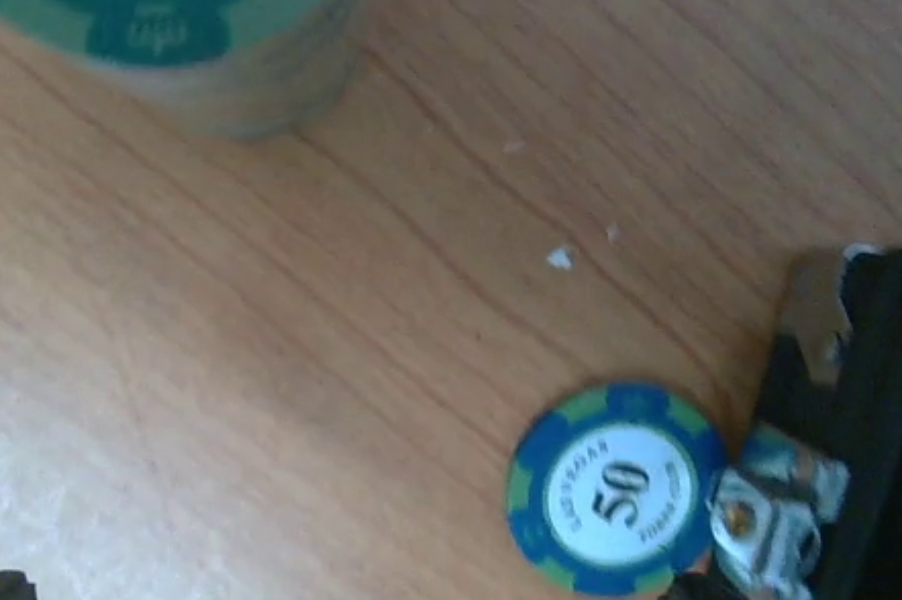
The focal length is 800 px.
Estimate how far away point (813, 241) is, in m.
0.135
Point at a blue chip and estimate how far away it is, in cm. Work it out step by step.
Location: (617, 468)
Opposite edges: (592, 595), (635, 385)
Apparent size = sqrt((635 - 592)^2 + (595 - 385)^2) = 214 px
Real size ≈ 3.9 cm
Depth = focal length * real size / apparent size = 800 * 3.9 / 214 = 14.6 cm
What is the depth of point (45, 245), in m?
0.134
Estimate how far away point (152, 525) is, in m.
0.144
